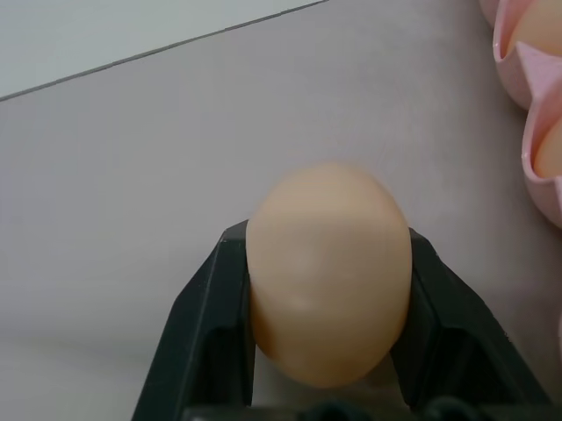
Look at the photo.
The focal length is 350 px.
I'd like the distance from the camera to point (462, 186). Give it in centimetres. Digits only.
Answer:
10.6
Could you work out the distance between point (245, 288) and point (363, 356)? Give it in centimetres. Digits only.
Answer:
2.6
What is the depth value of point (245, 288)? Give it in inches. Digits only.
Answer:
2.6
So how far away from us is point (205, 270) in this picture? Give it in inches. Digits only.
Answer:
2.8
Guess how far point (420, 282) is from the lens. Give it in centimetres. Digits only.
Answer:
6.7
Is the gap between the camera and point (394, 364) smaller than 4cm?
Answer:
No.
